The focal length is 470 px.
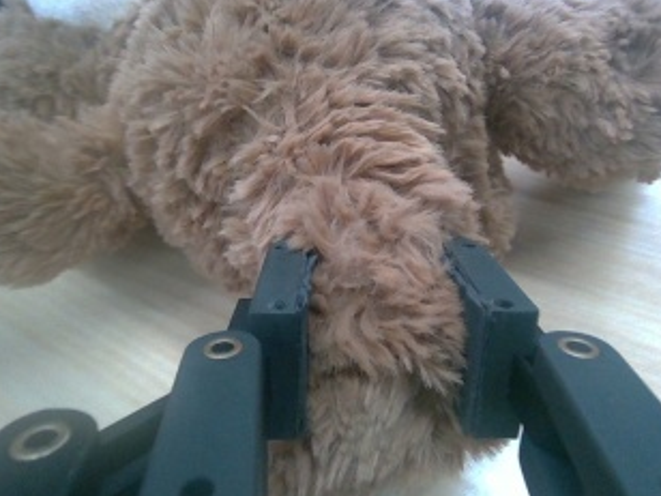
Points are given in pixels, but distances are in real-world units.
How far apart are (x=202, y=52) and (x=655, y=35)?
0.125 metres

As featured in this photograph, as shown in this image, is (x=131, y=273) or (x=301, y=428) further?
(x=131, y=273)

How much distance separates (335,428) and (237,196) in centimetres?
5.3

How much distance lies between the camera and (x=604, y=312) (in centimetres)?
16.9

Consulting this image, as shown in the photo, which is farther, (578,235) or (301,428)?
(578,235)

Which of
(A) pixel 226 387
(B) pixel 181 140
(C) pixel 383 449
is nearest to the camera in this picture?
(A) pixel 226 387

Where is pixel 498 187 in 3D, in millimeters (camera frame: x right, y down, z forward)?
(58, -21, 161)

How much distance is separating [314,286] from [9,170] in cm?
10.6

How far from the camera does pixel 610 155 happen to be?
0.147 metres

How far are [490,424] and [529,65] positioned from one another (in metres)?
0.107

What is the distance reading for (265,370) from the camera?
0.224 feet

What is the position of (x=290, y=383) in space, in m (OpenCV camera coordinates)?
(-0.006, 0.022, 0.074)

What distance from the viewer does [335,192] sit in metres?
0.093

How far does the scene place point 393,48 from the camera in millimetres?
110

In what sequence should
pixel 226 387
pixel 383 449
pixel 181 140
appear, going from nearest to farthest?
pixel 226 387
pixel 383 449
pixel 181 140

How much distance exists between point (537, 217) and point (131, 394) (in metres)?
0.185

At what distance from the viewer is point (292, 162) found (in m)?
0.099

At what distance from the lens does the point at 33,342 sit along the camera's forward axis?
213 mm

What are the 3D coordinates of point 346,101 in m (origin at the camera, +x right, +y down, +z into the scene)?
(0.003, -0.032, 0.102)

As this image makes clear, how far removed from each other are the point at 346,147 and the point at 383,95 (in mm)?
17

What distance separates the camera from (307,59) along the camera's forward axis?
0.359 ft

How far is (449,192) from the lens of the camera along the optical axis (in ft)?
0.306

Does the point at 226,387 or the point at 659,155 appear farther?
the point at 659,155
